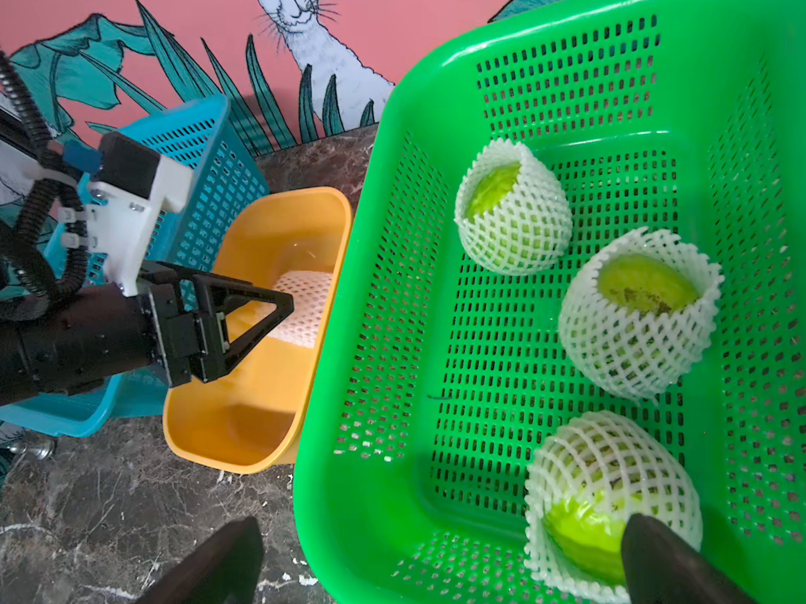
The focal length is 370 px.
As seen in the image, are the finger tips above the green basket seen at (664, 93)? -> no
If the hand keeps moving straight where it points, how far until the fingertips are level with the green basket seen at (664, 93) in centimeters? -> about 26.5 cm
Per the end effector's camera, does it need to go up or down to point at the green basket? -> up
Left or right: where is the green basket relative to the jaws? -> right
